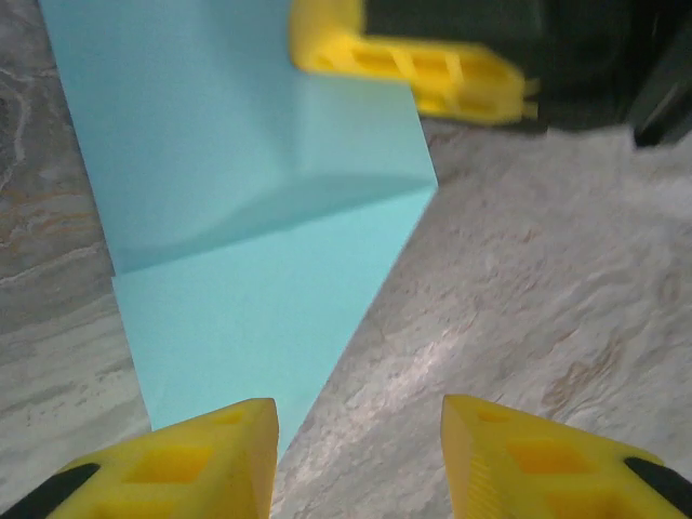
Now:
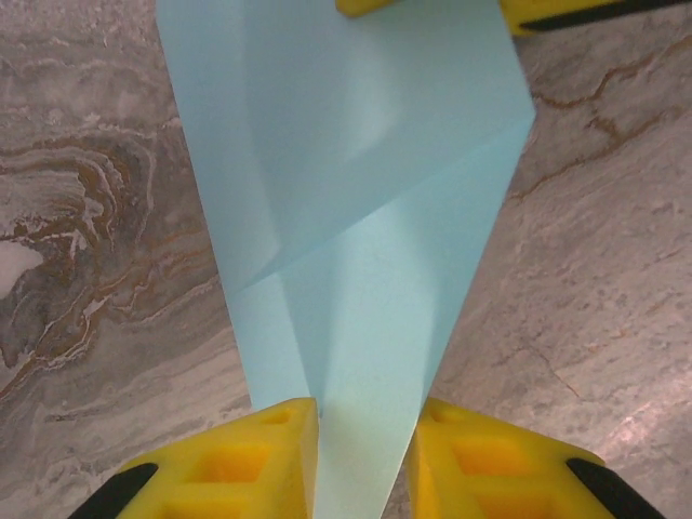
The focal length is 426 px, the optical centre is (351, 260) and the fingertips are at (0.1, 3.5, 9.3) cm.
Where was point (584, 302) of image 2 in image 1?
[406, 289]
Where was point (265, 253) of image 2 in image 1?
[180, 230]
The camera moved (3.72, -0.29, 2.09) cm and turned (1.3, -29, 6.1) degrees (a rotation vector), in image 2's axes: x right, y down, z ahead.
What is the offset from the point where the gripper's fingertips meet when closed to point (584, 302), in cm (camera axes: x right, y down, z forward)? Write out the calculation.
In image 1: (406, 289)
Lens distortion: small
With the camera's turn undone = (406, 289) rotated by (-1.3, 29, -6.1) degrees = (669, 286)
Disparity in x = 669 - 584 = 85 px
Pixels from centre = 669 - 351 = 318 px
Depth = (focal length * move right - pixels from centre * move ahead) / disparity = (426 * 3.72 - 318 * 2.09) / 85 = (1584.72 - 664.62) / 85 = 920.1 / 85 = 10.8 cm
Right of the camera = (x - centre x) * depth / focal length = (584 - 351) * 10.8 / 426 = 5.9 cm
Down from the camera = (y - centre y) * depth / focal length = (302 - 260) * 10.8 / 426 = 1.1 cm
Offset = (right, down, depth) - fingertips = (5.9, 1.1, 10.8) - (0.1, 3.5, 9.3) = (5.8, -2.4, 1.5) cm
Is that point where the fingertips would close? no
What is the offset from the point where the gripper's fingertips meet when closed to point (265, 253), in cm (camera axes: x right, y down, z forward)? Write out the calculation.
In image 1: (180, 230)
Lens distortion: small
With the camera's turn undone = (180, 230) rotated by (-1.3, 29, -6.1) degrees = (402, 247)
Disparity in x = 402 - 265 = 137 px
Pixels from centre = 402 - 351 = 51 px
Depth = (focal length * move right - pixels from centre * move ahead) / disparity = (426 * 3.72 - 51 * 2.09) / 137 = (1584.72 - 106.59) / 137 = 1478.13 / 137 = 10.8 cm
Right of the camera = (x - centre x) * depth / focal length = (265 - 351) * 10.8 / 426 = -2.2 cm
Down from the camera = (y - centre y) * depth / focal length = (253 - 260) * 10.8 / 426 = -0.2 cm
Offset = (right, down, depth) - fingertips = (-2.2, -0.2, 10.8) - (0.1, 3.5, 9.3) = (-2.3, -3.7, 1.5) cm
Is that point where the fingertips would close? no
